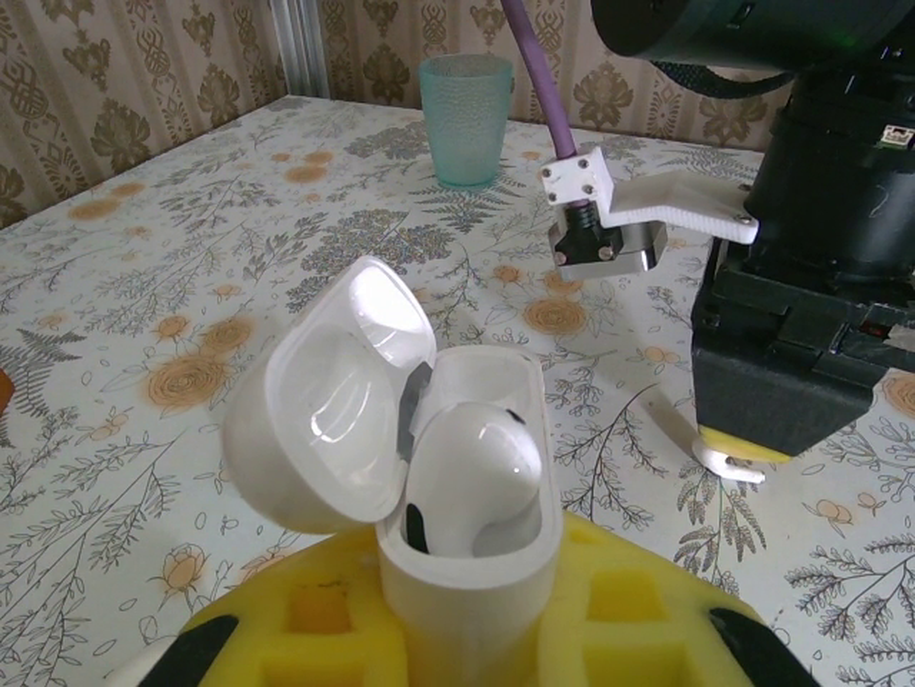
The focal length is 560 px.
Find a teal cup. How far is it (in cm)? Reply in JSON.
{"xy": [465, 89], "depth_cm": 42.9}
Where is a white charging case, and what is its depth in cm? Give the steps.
Position in the image: (312, 428)
Endpoints: (287, 330), (552, 583)
Apparent size = √((552 - 287)² + (583 - 330)²) = 366 px
Real size ≈ 4.0 cm
Depth = focal length × real size / apparent size = 560 × 4.0 / 366 = 6.1 cm
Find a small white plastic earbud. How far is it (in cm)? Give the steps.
Position in the image: (475, 473)
Endpoints: (409, 469), (536, 494)
Apparent size = √((536 - 409)² + (494 - 469)²) = 129 px
Real size ≈ 1.5 cm
Depth = focal length × real size / apparent size = 560 × 1.5 / 129 = 6.5 cm
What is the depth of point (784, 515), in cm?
24.0
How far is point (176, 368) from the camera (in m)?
0.317
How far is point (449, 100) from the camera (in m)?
0.438
